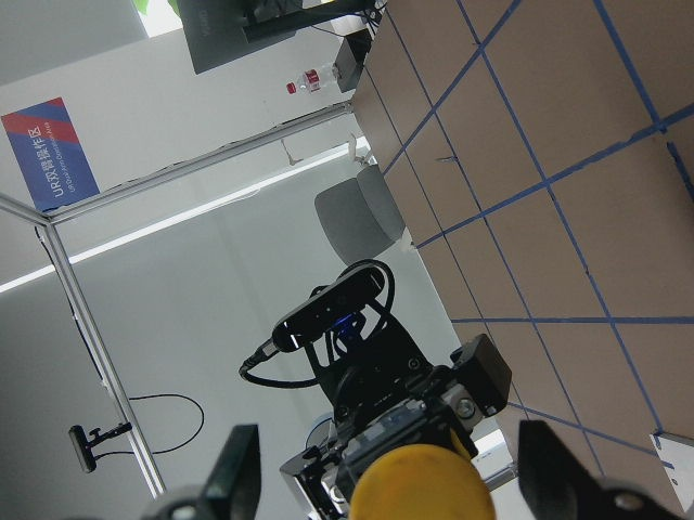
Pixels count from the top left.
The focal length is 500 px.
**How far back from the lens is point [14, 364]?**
2.47 m

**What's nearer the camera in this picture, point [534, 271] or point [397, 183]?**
Point [534, 271]

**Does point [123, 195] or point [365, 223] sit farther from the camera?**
Point [365, 223]

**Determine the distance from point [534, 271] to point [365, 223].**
1.53 m

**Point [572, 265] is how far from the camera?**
0.83 m

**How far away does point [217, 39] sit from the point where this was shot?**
1.32 m

